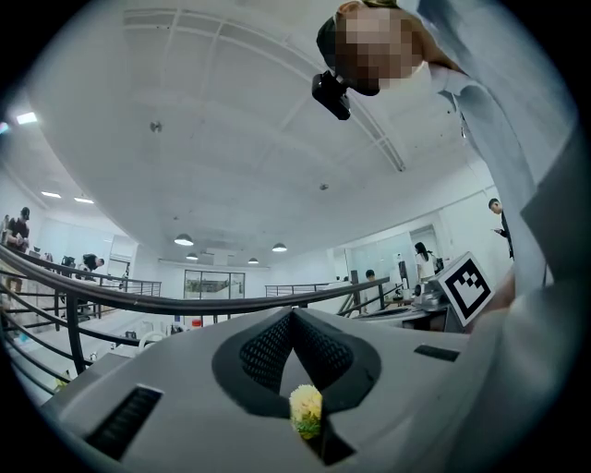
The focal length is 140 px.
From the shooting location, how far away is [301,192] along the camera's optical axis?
382.1cm

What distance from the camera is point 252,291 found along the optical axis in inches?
243.78

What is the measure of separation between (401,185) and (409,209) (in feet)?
2.12

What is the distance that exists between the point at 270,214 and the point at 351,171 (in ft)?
9.48

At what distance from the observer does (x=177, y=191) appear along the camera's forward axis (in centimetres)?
299.3

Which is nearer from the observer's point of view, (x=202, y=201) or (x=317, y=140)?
(x=317, y=140)

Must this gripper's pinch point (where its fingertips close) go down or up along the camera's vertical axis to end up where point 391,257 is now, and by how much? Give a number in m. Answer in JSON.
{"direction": "down", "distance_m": 0.701}

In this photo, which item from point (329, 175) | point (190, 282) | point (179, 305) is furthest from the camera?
point (190, 282)

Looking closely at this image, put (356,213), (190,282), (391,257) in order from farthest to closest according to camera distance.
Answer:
1. (190,282)
2. (391,257)
3. (356,213)

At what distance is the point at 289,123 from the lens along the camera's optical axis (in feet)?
6.52

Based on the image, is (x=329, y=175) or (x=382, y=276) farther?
(x=382, y=276)

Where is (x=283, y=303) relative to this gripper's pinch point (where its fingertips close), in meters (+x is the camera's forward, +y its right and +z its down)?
(0.737, -0.087, 0.377)

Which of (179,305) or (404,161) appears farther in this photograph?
(404,161)

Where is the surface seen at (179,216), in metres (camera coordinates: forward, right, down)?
(3.916, -3.909, -0.682)

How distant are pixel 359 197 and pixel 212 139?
3879 millimetres

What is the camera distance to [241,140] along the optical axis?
7.185ft

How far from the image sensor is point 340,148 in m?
2.49

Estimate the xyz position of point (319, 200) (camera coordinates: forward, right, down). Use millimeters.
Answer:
(4230, 768, -1145)

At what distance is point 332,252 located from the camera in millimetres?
4983

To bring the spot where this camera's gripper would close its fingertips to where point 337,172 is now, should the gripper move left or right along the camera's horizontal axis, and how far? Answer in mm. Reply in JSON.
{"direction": "right", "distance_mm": 1010}

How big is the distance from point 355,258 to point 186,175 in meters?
6.42

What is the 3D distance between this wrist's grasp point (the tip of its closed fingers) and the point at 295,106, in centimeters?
262.2

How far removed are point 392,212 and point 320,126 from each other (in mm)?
2608

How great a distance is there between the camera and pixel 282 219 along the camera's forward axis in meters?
5.10

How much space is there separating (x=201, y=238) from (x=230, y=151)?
4.62 m

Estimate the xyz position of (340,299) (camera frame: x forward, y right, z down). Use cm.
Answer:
(329.4, 114.6, 160.9)

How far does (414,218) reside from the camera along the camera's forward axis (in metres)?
2.67
